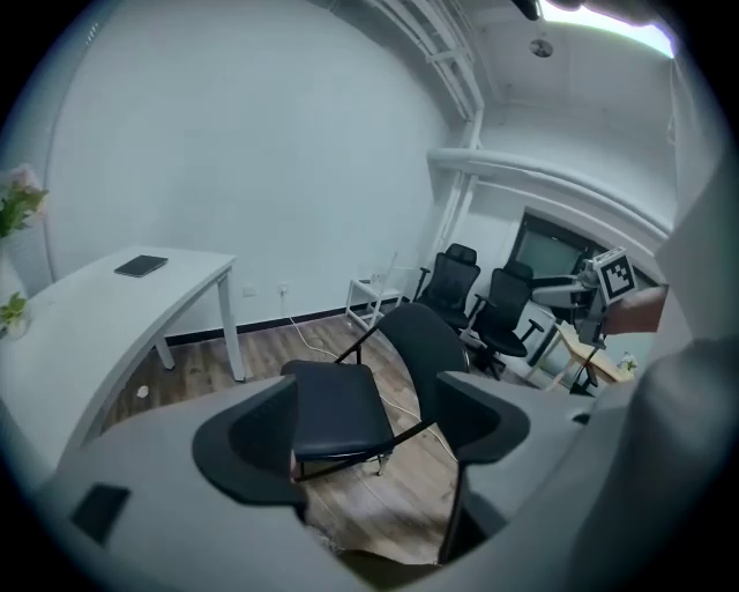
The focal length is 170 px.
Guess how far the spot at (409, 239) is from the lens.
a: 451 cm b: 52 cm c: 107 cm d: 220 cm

d

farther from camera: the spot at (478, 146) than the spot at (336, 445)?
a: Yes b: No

a

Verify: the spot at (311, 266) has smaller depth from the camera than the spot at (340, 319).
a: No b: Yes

b

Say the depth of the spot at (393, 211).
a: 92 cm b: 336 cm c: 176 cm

c

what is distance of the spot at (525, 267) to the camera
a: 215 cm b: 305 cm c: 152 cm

c

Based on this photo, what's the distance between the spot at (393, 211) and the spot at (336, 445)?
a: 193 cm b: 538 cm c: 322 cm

a

